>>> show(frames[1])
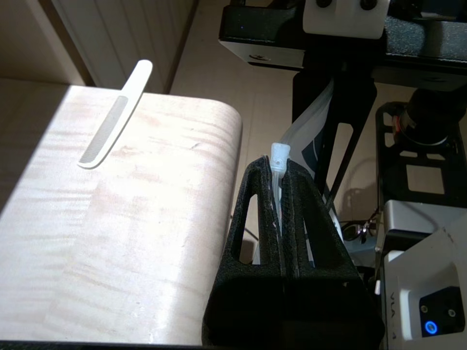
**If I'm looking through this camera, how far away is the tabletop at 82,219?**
Depth: 12.3 inches.

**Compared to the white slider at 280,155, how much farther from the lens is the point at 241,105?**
The point at 241,105 sits 50.3 inches further back.

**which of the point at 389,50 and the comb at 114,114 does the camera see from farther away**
It would be the comb at 114,114.

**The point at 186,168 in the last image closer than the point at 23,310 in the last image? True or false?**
False

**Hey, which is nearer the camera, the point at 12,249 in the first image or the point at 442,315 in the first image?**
I'd say the point at 12,249 in the first image.

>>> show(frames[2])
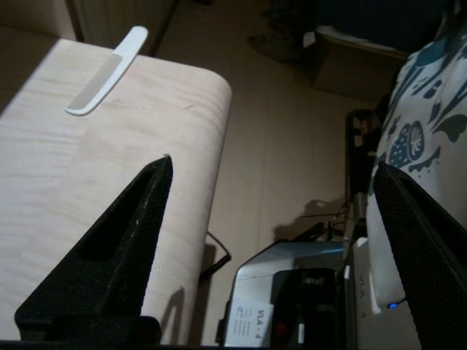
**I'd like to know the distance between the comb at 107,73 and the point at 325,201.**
Estimated: 42.4 inches.

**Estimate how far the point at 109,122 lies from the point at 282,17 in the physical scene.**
I get 73.6 inches.

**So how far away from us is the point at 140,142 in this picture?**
About 12.6 inches from the camera.

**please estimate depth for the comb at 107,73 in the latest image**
The comb at 107,73 in the latest image sits about 14.4 inches away.

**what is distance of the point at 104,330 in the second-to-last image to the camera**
That's 10.3 inches.

